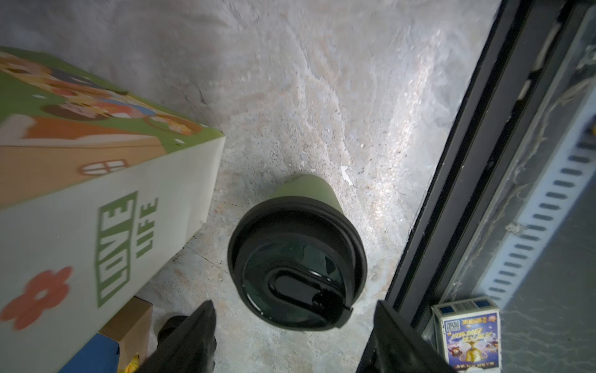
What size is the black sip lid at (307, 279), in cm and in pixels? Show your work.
Real size ≈ 7.8 cm
Opposite edges: (262, 202), (335, 327)
Size in the image = √((335 − 262)² + (327 − 202)²) = 145 px
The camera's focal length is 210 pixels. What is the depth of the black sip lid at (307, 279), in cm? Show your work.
Distance = focal length × real size ÷ size in the image = 210 × 7.8 ÷ 145 = 11.3 cm
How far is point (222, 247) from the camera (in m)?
0.272
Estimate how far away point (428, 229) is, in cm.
22.8
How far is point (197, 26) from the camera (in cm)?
19.4
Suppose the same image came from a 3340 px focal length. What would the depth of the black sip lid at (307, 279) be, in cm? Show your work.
Distance = focal length × real size ÷ size in the image = 3340 × 7.8 ÷ 145 = 179.7 cm
